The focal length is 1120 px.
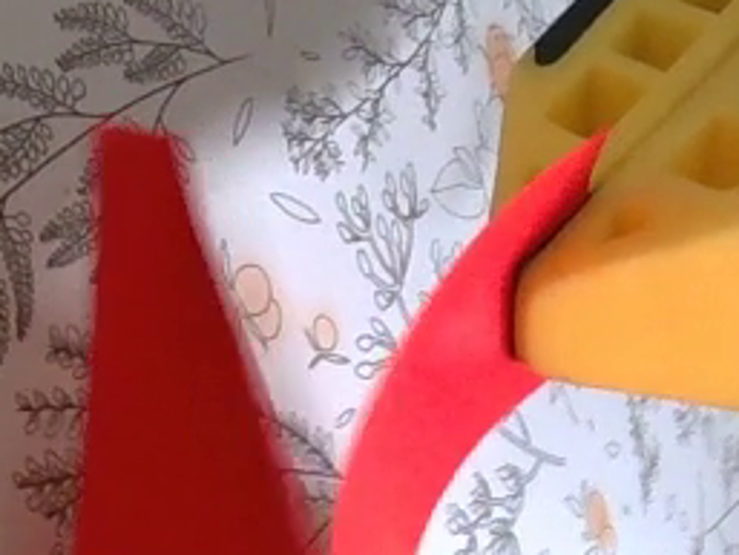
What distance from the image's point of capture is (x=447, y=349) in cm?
12.7

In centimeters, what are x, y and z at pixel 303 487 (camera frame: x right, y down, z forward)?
(-1.1, 3.6, 19.1)

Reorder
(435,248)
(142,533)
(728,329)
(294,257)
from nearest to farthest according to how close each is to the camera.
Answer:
(728,329) → (142,533) → (294,257) → (435,248)

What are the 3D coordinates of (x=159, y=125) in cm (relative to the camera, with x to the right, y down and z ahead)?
(-3.3, -2.3, 18.0)

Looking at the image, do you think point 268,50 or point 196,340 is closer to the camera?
point 196,340

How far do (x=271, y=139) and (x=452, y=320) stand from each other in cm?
8.9

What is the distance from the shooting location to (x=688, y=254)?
0.12 meters

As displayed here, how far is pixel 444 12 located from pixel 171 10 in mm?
99

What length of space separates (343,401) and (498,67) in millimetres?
120

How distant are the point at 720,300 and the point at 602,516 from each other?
17.9 centimetres

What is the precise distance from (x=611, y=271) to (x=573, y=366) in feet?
0.05

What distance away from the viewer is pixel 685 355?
0.438 ft

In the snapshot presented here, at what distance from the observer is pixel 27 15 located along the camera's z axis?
161mm

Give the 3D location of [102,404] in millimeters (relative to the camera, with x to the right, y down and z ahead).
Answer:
(-37, 18, 155)

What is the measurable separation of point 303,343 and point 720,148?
3.48 inches

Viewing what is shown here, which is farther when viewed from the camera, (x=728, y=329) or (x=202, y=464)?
(x=202, y=464)

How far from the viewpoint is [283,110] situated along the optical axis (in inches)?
8.23

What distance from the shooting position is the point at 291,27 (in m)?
0.22

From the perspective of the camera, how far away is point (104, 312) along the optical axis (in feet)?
0.53

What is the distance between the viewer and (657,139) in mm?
136

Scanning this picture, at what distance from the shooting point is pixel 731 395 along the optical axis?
136 mm

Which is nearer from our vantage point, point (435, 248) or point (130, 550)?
point (130, 550)

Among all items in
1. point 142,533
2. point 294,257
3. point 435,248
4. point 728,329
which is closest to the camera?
point 728,329
